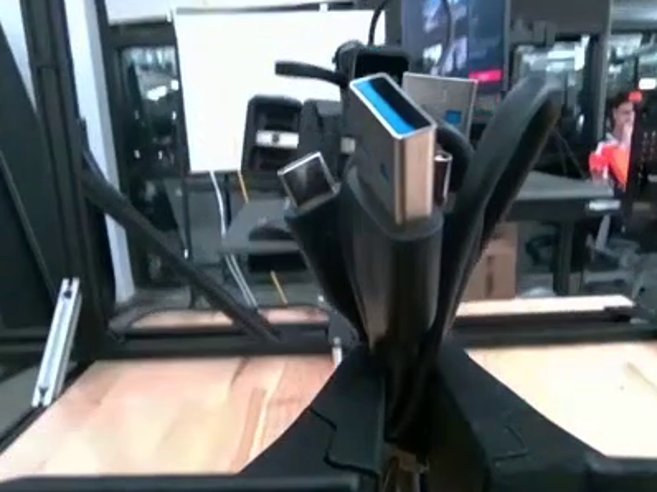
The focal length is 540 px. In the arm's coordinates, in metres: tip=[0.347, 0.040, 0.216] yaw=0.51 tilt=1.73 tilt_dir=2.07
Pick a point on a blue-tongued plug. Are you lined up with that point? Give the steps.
Blue-tongued plug: pixel (397, 129)
Spot straight below the gripper: below the image
Gap right in the image ≈ -0.003 m
Gap up in the image ≈ -0.025 m (measured in the arm's xy plane; from this camera angle, the point appears above the landing spot)
Image right, in the arm's axes = (cos(yaw), sin(yaw)) = (cos(0.51), sin(0.51)) = (0.873, 0.488)
Image up, in the arm's axes = (-sin(yaw), cos(yaw)) = (-0.488, 0.873)
Move = gap right × image right + gap up × image up = -0.003 × (0.873, 0.488) + (-0.025) × (-0.488, 0.873) = (0.010, -0.023) m
Goal = tip + move = (0.347, 0.040) + (0.010, -0.023) = (0.357, 0.017) m
Distance to move = √(0.010² + (-0.023)²) = 0.025 m
Lined up (within 0.02 m)? 0.025 ≥ 0.02, so no
